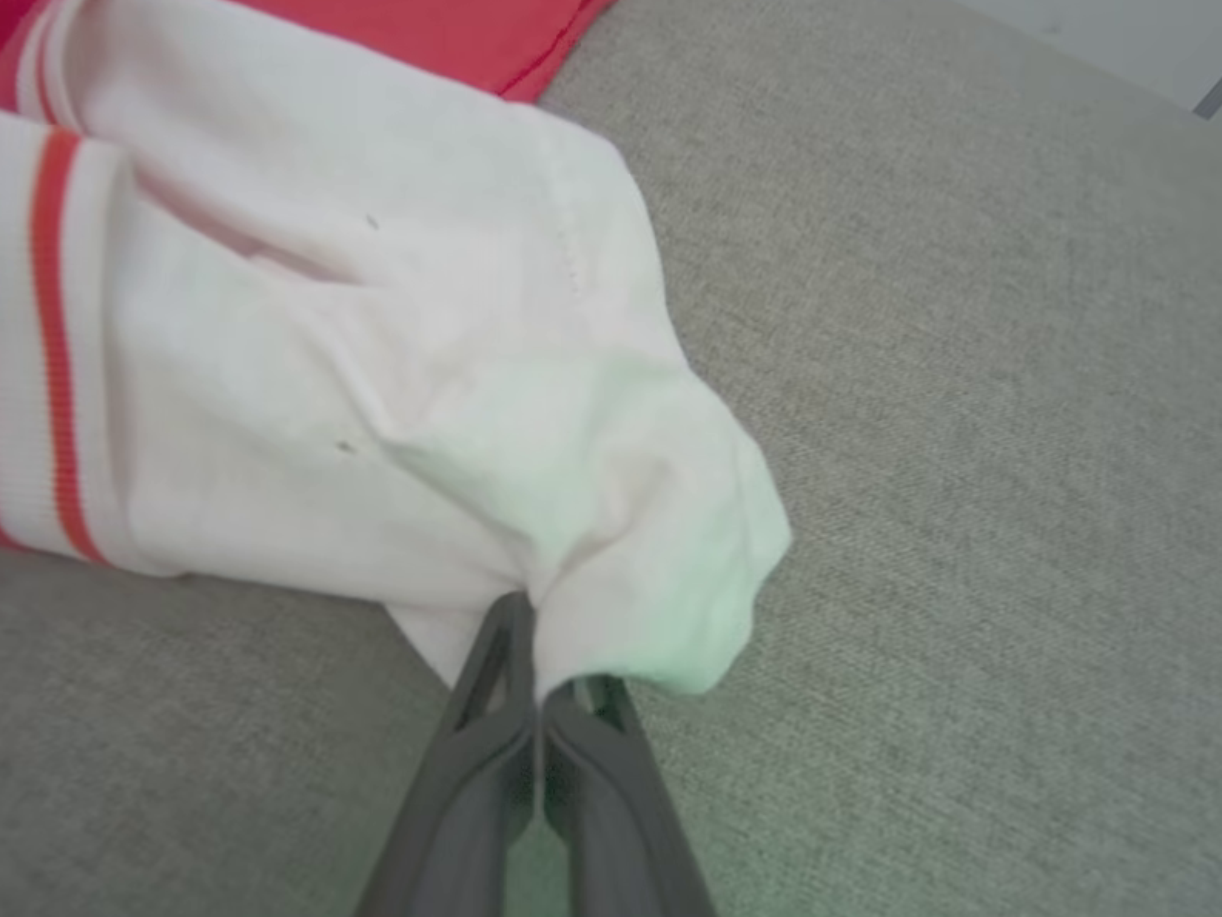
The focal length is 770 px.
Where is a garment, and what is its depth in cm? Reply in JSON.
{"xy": [137, 279], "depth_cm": 8.9}
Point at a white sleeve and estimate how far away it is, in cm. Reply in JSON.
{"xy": [404, 423], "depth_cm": 9.0}
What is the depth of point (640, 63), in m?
0.196
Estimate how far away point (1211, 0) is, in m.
0.415
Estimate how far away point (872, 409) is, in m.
0.148
